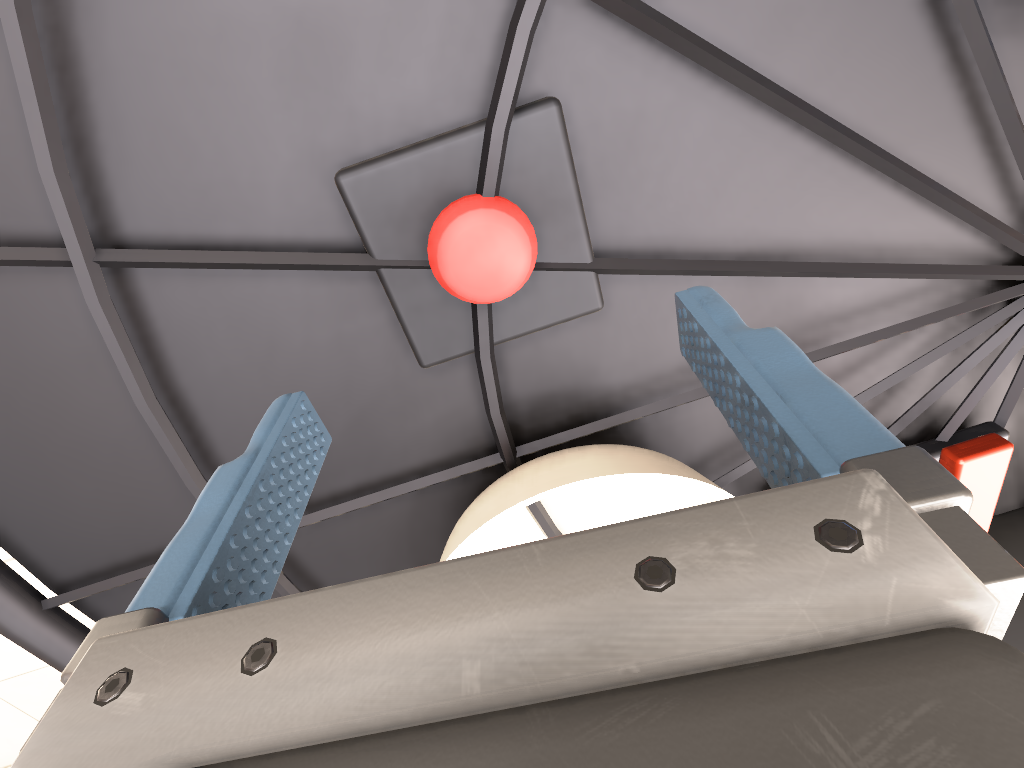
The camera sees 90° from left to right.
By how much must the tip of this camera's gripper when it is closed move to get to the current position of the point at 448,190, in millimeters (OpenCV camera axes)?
(-21, -79, 67)

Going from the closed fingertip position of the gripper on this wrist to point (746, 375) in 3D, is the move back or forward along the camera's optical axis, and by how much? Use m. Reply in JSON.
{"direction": "back", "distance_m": 0.049}

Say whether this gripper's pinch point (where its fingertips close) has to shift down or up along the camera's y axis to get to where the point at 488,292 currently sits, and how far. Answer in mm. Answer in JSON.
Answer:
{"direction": "up", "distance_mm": 37}

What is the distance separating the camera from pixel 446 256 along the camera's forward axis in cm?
22.1

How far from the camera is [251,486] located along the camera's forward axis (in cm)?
12.0

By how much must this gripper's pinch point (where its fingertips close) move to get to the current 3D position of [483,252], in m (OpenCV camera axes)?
(-0.006, -0.052, 0.067)

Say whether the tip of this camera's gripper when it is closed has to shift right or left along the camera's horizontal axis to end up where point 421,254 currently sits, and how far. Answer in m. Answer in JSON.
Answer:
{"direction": "left", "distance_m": 0.035}

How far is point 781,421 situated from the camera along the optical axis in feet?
0.304

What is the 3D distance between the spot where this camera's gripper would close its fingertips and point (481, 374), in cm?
11.2

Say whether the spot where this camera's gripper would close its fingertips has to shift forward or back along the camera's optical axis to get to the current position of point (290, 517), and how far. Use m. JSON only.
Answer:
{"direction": "back", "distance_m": 0.024}

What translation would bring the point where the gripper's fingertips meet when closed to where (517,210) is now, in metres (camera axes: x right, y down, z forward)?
(0.009, -0.071, 0.069)

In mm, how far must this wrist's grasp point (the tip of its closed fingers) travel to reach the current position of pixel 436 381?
134

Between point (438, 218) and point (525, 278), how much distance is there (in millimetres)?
46

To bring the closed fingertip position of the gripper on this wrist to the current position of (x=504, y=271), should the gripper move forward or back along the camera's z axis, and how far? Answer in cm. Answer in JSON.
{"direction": "forward", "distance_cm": 7.3}

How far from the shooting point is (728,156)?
243 mm

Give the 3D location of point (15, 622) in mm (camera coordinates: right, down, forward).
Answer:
(-287, 138, 298)

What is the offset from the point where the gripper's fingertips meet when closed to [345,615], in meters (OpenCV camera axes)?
(-0.015, 0.034, -0.088)

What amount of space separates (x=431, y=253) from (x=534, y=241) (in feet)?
0.151

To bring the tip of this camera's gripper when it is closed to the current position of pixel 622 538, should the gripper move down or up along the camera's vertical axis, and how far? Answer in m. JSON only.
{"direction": "down", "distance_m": 0.024}

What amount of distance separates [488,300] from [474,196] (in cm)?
4.5
